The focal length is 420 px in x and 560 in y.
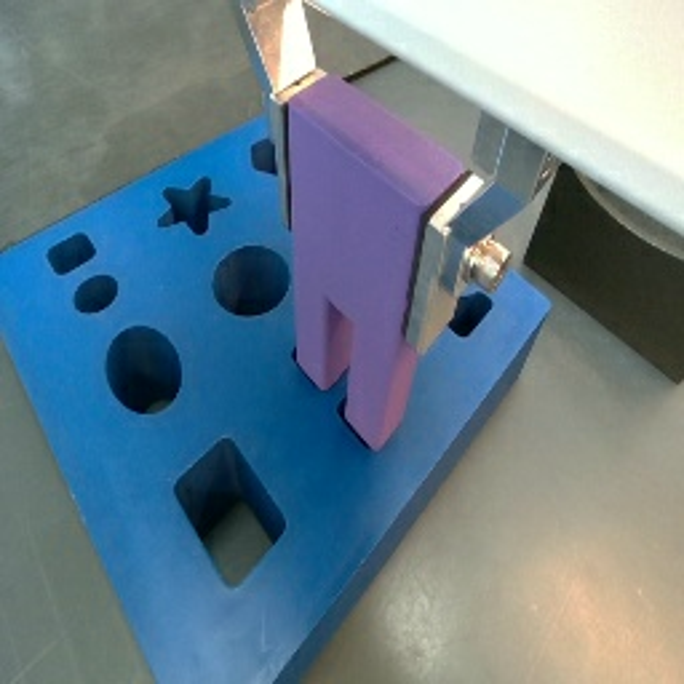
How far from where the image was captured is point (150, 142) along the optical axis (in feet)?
1.153

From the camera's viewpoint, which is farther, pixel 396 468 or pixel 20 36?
pixel 20 36

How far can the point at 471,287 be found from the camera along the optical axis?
238mm

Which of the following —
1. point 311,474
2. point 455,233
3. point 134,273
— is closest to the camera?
point 455,233

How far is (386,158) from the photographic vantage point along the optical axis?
0.118 meters

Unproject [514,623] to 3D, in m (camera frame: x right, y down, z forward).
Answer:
(0.087, 0.100, 0.199)

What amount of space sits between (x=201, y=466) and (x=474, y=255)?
132mm

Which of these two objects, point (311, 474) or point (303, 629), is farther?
point (311, 474)

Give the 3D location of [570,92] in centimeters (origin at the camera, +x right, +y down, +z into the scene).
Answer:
(3.8, -3.0, 6.6)

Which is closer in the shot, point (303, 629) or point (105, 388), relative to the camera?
point (303, 629)

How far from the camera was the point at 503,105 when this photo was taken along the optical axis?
2.91 inches

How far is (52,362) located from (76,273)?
0.047 m

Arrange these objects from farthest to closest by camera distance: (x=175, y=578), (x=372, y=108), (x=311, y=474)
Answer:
1. (x=311, y=474)
2. (x=175, y=578)
3. (x=372, y=108)

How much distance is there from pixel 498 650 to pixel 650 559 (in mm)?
95

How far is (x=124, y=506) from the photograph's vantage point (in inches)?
6.57

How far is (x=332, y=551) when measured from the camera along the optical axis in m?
0.163

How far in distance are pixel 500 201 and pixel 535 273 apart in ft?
0.839

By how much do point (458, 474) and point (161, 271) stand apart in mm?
188

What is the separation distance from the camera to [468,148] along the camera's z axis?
1.345 ft

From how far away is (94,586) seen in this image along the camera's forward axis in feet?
0.652

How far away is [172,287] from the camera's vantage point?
228mm

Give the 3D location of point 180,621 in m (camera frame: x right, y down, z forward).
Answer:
(-0.055, 0.074, 0.148)

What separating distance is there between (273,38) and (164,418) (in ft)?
0.416
